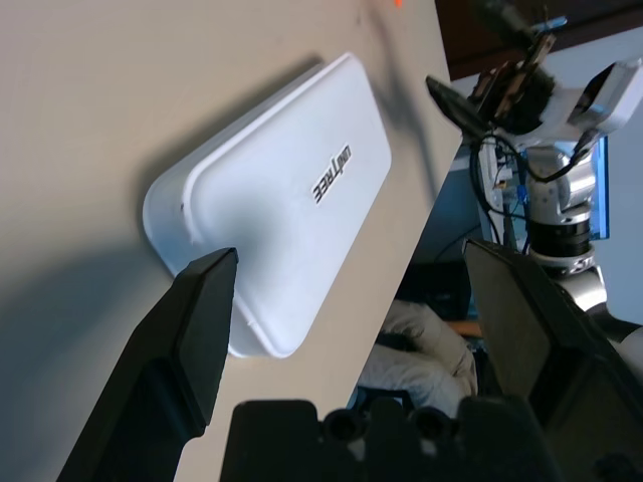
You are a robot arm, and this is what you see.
**Question:** what depth is the point at (x=619, y=388) at
No need to be exact.
**Answer:** Roughly 6 cm.

**Question:** Not the pixel distance, the real one: how far is the point at (x=619, y=388) from the point at (x=122, y=284)? No need to be exact.
**Answer:** Roughly 13 cm.

**Question:** Which has the larger distance to the camera, the point at (x=508, y=258) or the point at (x=252, y=466)?
**Answer:** The point at (x=508, y=258).

**Question:** The point at (x=122, y=284) — depth? No need to be exact.
**Answer:** Roughly 13 cm.

